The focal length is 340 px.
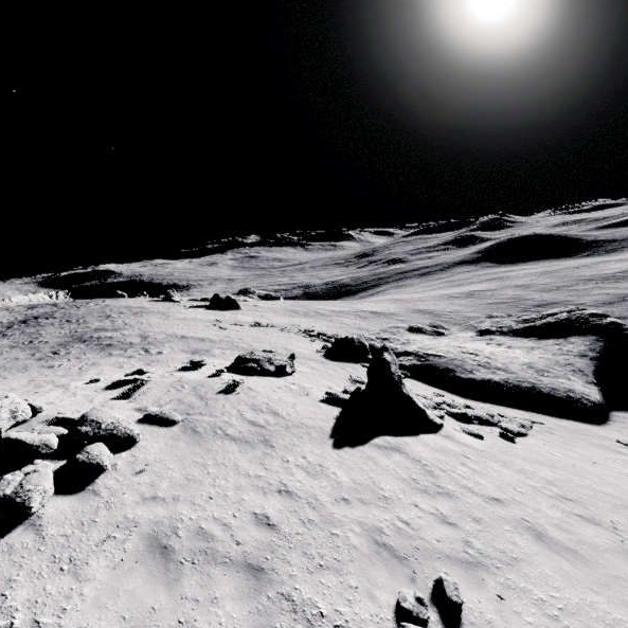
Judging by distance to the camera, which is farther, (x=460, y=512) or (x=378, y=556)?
(x=460, y=512)

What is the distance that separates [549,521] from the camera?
28.2ft

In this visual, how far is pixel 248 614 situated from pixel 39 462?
5453 mm

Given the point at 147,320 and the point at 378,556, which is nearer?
the point at 378,556

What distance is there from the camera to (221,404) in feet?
39.7

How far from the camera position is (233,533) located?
6654 millimetres

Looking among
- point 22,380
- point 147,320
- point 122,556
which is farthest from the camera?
point 147,320

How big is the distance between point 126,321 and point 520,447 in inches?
1539

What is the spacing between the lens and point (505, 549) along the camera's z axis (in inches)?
294

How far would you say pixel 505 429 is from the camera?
15.4 m

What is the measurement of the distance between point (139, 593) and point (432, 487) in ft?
23.6

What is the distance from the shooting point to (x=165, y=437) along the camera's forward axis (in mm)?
9497

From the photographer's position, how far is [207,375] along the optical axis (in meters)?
15.5

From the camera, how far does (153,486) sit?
756 centimetres

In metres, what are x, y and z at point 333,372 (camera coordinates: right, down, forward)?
(1.19, 3.76, 21.44)

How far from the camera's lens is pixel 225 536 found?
6.54 m

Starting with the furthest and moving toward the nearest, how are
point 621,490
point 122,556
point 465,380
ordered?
1. point 465,380
2. point 621,490
3. point 122,556

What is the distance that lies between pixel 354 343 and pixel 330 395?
14385 millimetres

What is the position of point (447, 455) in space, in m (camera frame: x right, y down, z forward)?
(4.43, 4.76, 11.30)

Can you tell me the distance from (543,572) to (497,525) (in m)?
1.22

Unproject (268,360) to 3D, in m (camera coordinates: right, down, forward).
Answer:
(-2.37, 2.47, 17.51)

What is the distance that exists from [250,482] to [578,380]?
83.4ft

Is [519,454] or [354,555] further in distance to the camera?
[519,454]
